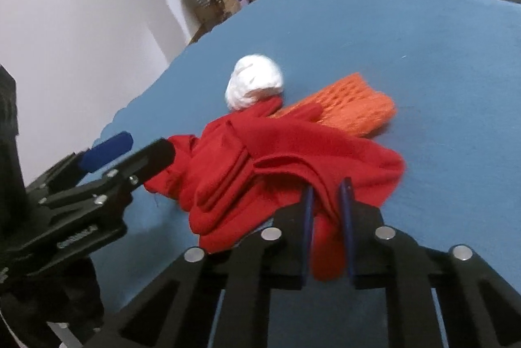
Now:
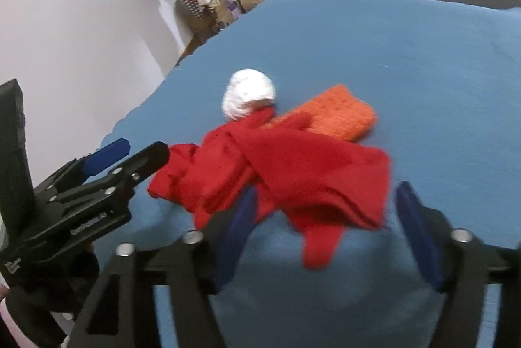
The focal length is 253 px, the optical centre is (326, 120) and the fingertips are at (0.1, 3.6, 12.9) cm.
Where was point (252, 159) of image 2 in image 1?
[254, 153]
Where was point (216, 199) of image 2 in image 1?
[213, 196]
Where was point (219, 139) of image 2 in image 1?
[220, 130]
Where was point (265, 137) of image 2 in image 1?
[269, 128]
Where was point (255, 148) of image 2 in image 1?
[258, 141]
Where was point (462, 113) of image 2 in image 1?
[485, 109]
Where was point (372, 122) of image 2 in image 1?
[390, 114]
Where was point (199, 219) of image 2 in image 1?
[194, 218]
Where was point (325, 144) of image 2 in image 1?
[334, 137]
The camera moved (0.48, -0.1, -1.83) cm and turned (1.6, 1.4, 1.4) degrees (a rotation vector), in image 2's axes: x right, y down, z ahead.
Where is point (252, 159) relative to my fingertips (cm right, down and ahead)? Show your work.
Match in image 1: (254, 153)
Lens distortion: small
Corrected for the turn = (254, 153) rotated by (-1.6, -1.4, -1.4) degrees = (248, 162)
Shift in x = 248 - 252 = -4 px, too small to triangulate
Depth ≈ 15.2 cm
Right of the camera ≈ -4.6 cm
Down from the camera ≈ 2.5 cm
From the fingertips = (right, down, depth) - fingertips = (-4.6, 2.5, 15.2) - (0.1, 3.6, 12.9) = (-4.7, -1.1, 2.3) cm
Between the fingers? no
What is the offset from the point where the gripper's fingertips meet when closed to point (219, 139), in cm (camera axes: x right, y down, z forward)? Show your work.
Match in image 1: (220, 130)
Lens distortion: small
Corrected for the turn = (220, 130) rotated by (-1.6, -1.4, -1.4) degrees = (213, 140)
Shift in x = 213 - 219 = -6 px, too small to triangulate
Depth ≈ 19.1 cm
Right of the camera ≈ -8.6 cm
Down from the camera ≈ 1.6 cm
From the fingertips = (right, down, depth) - fingertips = (-8.6, 1.6, 19.1) - (0.1, 3.6, 12.9) = (-8.7, -2.0, 6.2) cm
Between the fingers? no
